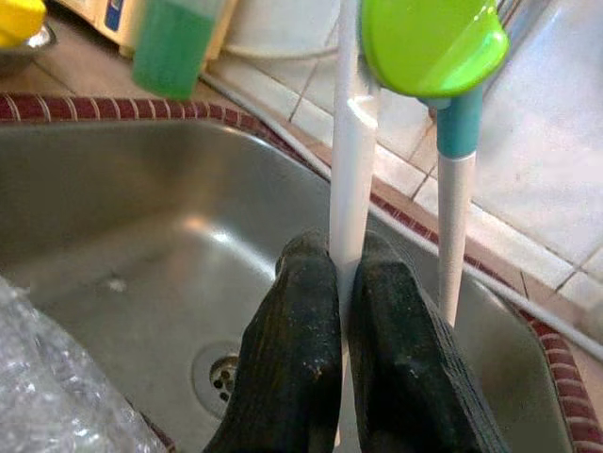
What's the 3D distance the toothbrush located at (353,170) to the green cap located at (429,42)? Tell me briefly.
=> The distance is about 2.6 cm.
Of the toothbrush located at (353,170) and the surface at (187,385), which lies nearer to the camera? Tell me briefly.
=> Closer: the toothbrush located at (353,170)
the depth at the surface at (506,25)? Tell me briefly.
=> It's roughly 37.3 cm from the lens.
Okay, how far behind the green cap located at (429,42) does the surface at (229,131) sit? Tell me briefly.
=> I'd say 35.1 cm.
